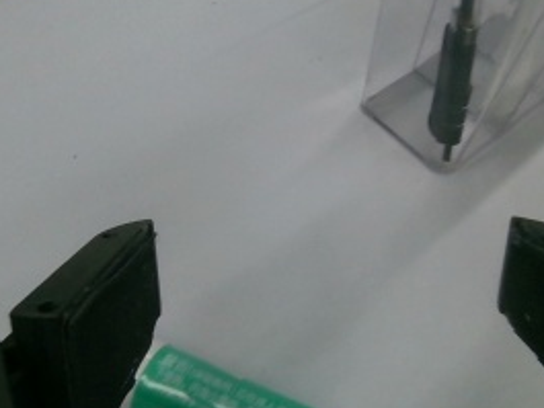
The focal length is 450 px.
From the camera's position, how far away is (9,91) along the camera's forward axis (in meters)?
0.24

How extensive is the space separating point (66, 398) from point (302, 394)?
0.11 meters

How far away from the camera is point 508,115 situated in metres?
0.21

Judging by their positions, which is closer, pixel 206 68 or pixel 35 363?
pixel 35 363

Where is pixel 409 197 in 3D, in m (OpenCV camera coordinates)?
(0.063, -0.003, 0.201)

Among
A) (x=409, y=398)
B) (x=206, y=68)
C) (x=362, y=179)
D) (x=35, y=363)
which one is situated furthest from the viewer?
(x=206, y=68)

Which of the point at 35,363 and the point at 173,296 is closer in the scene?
the point at 35,363

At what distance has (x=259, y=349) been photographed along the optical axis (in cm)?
16.5

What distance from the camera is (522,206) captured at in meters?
0.20

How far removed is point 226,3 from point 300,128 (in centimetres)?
10.8

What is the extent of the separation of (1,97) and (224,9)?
13.4cm

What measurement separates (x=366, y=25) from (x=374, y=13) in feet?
0.04

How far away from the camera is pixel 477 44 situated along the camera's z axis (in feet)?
0.52

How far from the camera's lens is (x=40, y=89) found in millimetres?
237

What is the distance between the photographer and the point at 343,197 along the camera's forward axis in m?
0.20

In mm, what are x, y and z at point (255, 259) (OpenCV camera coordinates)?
(-7, 23, 185)

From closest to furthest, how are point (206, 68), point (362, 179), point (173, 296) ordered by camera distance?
point (173, 296), point (362, 179), point (206, 68)

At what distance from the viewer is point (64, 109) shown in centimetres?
23.0

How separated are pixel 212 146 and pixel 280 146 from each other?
0.03 m

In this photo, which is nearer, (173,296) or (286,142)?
(173,296)

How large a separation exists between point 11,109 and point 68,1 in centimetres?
8.9

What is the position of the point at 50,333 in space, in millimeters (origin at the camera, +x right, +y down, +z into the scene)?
(-31, 18, 62)

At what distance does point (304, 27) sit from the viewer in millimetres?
264
